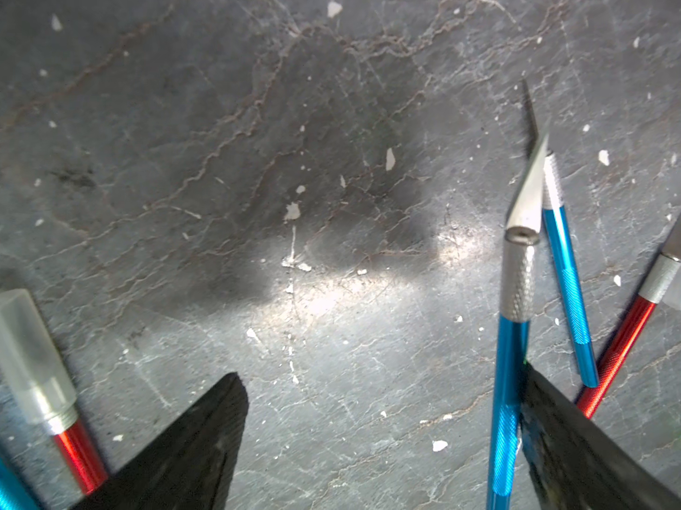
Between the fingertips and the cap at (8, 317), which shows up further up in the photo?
In the photo, the cap at (8, 317) appears further up.
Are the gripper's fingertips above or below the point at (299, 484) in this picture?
The gripper's fingertips appear above the point at (299, 484) in the picture.
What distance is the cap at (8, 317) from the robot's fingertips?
My estimate: 0.115 m.
